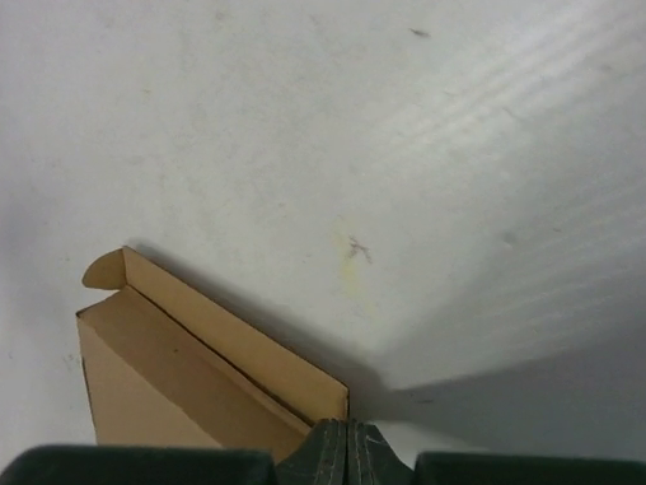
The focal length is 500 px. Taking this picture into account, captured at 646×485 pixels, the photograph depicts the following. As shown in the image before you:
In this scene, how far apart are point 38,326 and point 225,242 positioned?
9.12 inches

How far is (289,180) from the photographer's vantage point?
0.509ft

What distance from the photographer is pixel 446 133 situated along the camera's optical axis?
0.12m

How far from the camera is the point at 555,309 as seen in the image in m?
0.11

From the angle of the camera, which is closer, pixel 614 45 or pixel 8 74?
pixel 614 45

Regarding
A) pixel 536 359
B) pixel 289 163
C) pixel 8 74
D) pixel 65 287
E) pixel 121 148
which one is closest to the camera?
pixel 536 359

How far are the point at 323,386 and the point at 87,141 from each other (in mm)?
155

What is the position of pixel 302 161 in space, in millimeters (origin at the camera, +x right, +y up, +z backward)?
(-6, 24, -149)

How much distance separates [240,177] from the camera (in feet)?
0.55

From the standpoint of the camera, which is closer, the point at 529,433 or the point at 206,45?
the point at 529,433

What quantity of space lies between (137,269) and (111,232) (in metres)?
0.03

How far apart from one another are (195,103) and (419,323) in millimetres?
105

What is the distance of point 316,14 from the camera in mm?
132

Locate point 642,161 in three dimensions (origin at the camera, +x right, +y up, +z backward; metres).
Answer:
(0.062, 0.016, -0.093)

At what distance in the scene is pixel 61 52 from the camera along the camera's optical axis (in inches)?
8.62

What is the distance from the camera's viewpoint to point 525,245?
0.11 m

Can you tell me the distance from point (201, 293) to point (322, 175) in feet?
0.28

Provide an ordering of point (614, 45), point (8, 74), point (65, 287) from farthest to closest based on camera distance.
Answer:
point (65, 287) > point (8, 74) > point (614, 45)

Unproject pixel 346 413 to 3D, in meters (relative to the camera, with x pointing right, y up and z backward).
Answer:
(0.008, -0.054, -0.157)

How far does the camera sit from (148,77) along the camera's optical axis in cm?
18.5

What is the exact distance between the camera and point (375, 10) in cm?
12.0

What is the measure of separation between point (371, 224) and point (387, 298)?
0.072ft

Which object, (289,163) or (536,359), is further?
(289,163)
